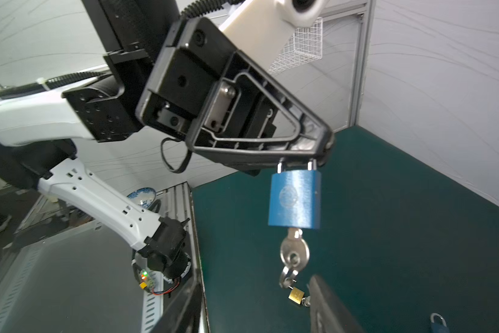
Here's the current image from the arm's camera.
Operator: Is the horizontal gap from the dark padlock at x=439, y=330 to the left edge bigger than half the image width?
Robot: yes
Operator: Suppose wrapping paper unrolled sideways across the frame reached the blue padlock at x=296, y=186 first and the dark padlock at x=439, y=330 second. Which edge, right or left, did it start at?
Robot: left
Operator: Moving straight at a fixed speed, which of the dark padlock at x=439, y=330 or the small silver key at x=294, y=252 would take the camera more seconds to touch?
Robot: the dark padlock
